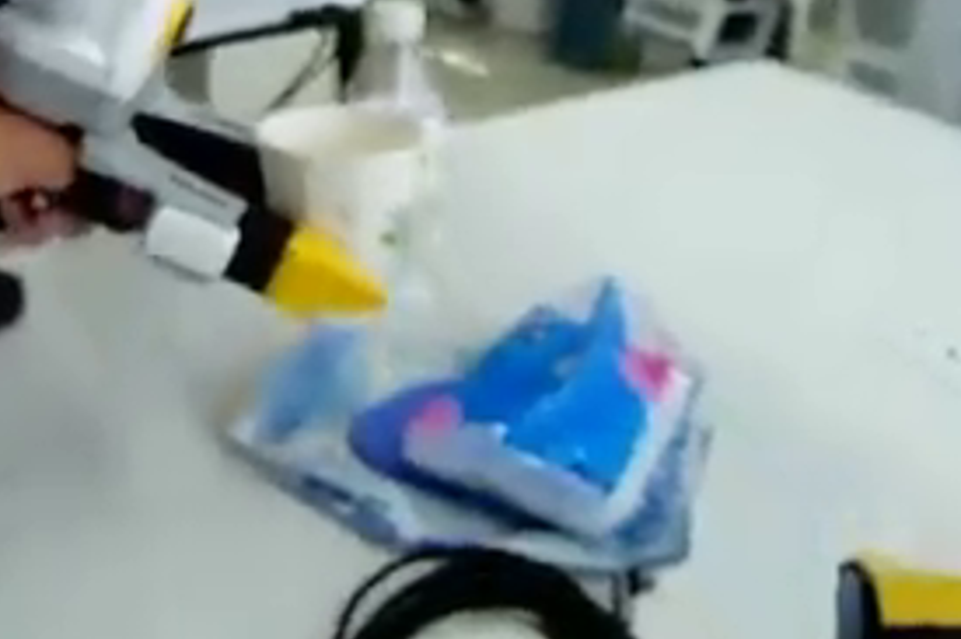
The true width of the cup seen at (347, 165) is 6.2 centimetres.
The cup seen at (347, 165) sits 27.3 centimetres from the camera.
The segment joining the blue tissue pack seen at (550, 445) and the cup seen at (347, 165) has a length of 13.9 centimetres.
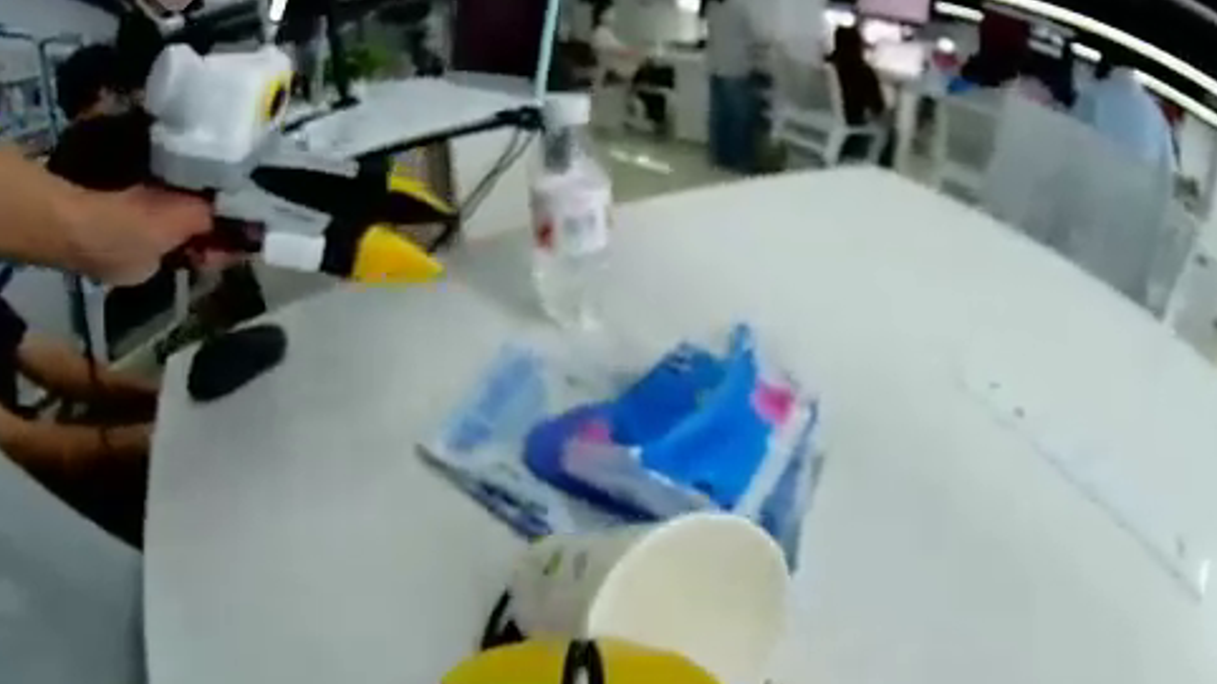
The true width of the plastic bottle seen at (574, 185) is 5.7 centimetres.
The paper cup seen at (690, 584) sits 13.5 centimetres from the camera.
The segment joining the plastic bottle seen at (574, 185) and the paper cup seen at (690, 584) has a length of 29.4 centimetres.
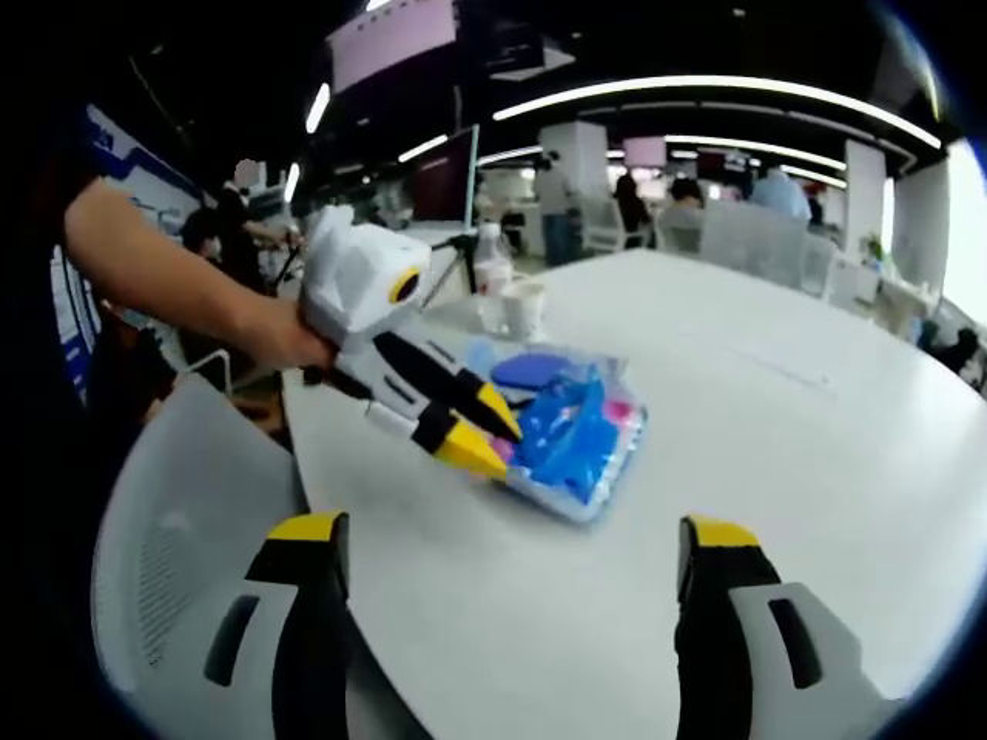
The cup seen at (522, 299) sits 43.9 centimetres from the camera.
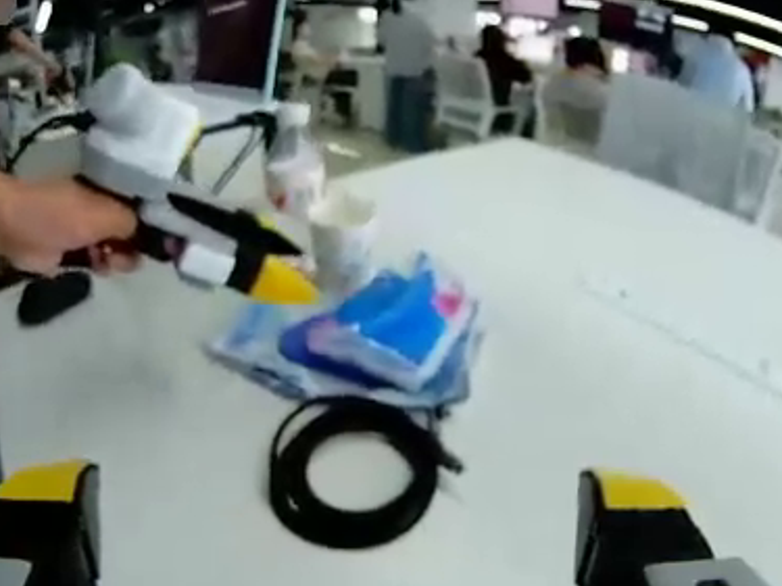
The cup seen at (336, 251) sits 41.4 centimetres from the camera.
